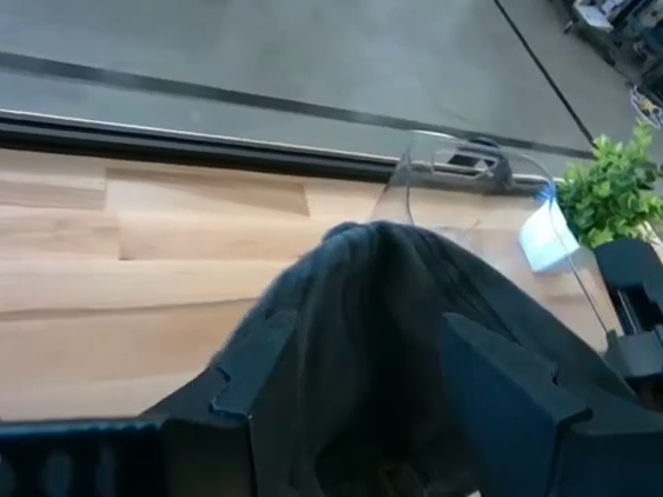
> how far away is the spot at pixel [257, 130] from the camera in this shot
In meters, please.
1.801 meters
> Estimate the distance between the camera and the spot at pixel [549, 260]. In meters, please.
0.484 meters
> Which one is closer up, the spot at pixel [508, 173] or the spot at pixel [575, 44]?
the spot at pixel [508, 173]
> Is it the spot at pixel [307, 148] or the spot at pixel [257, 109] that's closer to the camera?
the spot at pixel [307, 148]
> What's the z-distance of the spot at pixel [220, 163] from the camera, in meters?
0.409 meters
